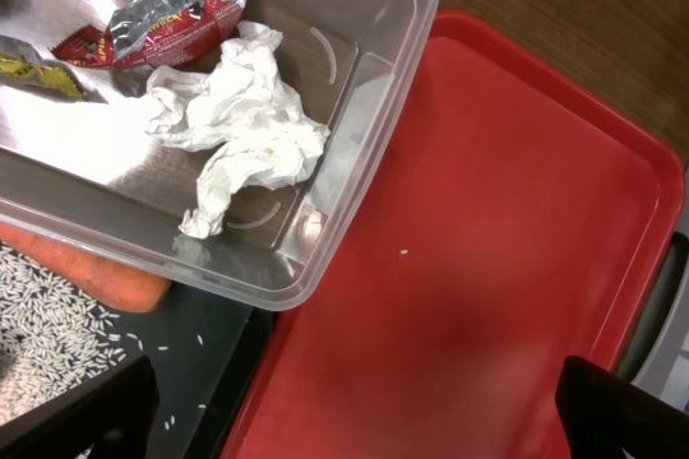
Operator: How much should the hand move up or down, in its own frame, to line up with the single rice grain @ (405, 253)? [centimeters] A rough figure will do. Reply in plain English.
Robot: For the arm to point straight at the single rice grain @ (405, 253), its up/down shift in the gripper's frame is 8 cm down.
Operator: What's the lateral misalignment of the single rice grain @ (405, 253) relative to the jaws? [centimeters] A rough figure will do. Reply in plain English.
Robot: I need to move sideways to line up with the single rice grain @ (405, 253), and the move is 3 cm right.
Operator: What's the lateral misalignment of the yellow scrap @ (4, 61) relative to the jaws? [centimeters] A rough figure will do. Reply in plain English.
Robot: I need to move sideways to line up with the yellow scrap @ (4, 61), and the move is 17 cm left.
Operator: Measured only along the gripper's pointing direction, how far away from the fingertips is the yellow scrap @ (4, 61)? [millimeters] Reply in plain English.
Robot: The remaining forward travel before the fingers are even with the yellow scrap @ (4, 61) is 139 mm.
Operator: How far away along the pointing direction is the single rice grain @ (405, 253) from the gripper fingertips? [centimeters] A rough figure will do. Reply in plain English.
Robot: To be level with the single rice grain @ (405, 253), the gripper must still advance 21 cm.
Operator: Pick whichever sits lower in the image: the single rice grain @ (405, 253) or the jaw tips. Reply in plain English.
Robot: The jaw tips are lower in the image.
